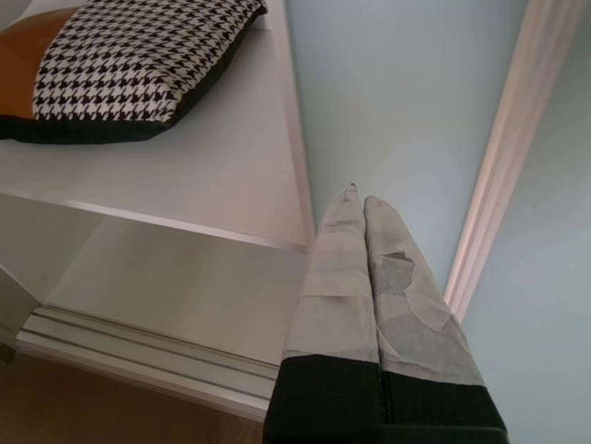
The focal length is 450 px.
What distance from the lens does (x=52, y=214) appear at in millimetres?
1091

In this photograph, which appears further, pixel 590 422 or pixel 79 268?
pixel 79 268

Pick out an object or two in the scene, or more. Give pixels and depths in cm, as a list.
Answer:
- frosted aqua sliding wardrobe door (400,104): 32.6 cm

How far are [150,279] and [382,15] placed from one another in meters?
0.990

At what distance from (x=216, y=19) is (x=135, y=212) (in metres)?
0.353

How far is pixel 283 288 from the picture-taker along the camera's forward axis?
1090 millimetres

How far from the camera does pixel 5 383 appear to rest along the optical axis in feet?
3.607

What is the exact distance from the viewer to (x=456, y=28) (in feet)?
0.889

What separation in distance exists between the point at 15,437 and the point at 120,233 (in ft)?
1.700

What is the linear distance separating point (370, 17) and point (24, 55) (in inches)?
23.79

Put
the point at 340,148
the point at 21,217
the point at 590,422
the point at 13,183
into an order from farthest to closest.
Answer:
the point at 21,217 > the point at 13,183 > the point at 590,422 > the point at 340,148

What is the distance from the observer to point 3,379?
3.625 feet

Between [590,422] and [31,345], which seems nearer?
[590,422]

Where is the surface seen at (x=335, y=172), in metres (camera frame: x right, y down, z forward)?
(0.036, -0.042, 0.391)

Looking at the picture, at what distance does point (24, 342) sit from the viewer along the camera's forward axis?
1089mm

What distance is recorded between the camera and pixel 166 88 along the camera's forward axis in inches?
23.47

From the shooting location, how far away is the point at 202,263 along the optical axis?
1156 millimetres

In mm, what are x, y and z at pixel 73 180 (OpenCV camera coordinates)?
(-331, -61, 695)
